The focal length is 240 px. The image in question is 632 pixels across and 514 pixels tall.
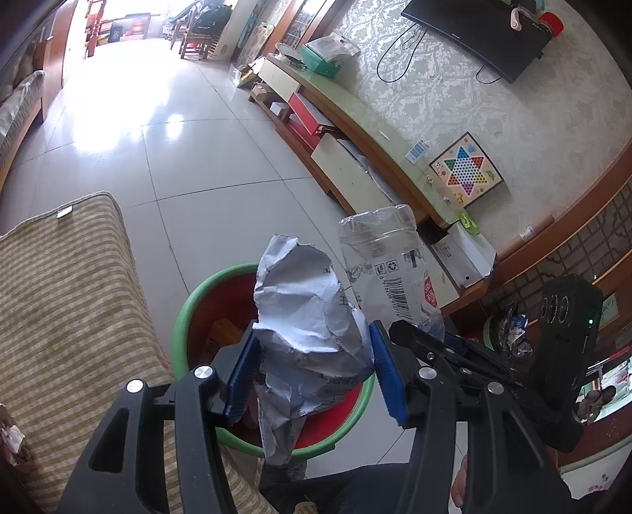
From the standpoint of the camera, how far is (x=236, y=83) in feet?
4.940

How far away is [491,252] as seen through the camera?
909 mm

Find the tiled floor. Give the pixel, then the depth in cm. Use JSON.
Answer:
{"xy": [205, 166], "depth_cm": 91.6}

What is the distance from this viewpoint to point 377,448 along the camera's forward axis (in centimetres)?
65.4

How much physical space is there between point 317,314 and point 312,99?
51.32 inches

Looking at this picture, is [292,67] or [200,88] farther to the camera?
[200,88]

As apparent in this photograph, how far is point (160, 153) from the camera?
0.830 meters

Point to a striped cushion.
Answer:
[63, 301]

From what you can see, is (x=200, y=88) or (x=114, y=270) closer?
(x=114, y=270)

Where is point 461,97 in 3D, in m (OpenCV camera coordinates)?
(0.729, -0.852, 0.838)

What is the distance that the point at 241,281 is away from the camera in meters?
0.300

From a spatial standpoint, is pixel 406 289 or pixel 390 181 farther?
pixel 390 181

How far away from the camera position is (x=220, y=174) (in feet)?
3.064

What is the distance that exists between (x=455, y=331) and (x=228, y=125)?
1.738 m

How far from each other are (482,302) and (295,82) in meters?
1.565

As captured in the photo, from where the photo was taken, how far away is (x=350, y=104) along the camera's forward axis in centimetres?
107.1

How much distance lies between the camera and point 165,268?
0.636 m

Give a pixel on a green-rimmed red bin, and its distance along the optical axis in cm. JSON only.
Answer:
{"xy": [186, 312], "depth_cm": 21.6}

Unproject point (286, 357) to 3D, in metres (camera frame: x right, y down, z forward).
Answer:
(-0.012, 0.035, 0.089)

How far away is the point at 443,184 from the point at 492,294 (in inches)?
24.39
